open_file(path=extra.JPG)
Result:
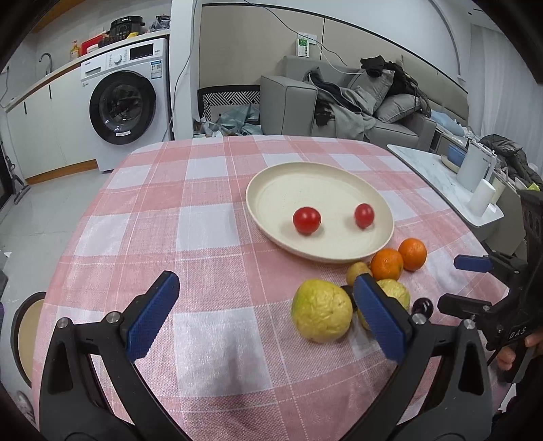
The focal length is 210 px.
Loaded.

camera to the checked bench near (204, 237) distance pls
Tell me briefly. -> The checked bench near (204, 237) sits about 0.230m away.
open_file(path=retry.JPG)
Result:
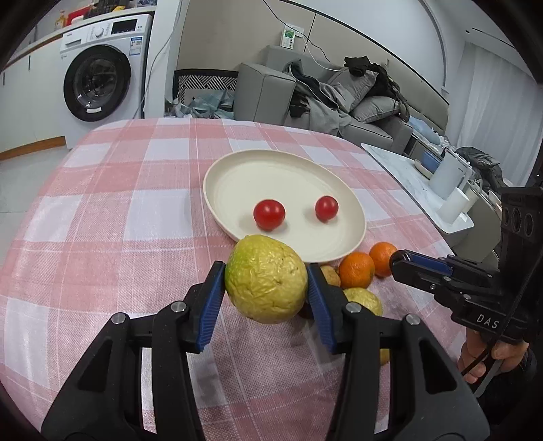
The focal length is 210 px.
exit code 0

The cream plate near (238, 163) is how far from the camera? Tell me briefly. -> I'd say 0.281m.
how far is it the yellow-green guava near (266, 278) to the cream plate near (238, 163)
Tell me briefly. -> They're about 0.212m apart.
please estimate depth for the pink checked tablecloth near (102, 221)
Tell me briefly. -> Depth: 0.172m.
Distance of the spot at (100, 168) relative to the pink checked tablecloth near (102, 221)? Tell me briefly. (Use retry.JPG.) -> Looks like 0.113m.
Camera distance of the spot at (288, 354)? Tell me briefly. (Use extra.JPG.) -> It's 0.139m away.
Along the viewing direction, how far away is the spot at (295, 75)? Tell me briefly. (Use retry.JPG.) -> It's about 1.056m away.
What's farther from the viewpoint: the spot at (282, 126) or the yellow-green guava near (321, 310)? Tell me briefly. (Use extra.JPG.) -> The spot at (282, 126) is more distant.
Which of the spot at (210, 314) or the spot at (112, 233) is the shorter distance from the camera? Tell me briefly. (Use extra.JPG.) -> Going with the spot at (210, 314).
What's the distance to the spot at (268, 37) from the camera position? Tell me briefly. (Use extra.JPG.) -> Close to 1.251m.
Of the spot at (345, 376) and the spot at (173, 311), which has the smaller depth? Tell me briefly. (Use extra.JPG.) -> The spot at (345, 376).
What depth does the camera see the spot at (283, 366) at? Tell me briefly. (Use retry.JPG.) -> The depth is 0.123m.
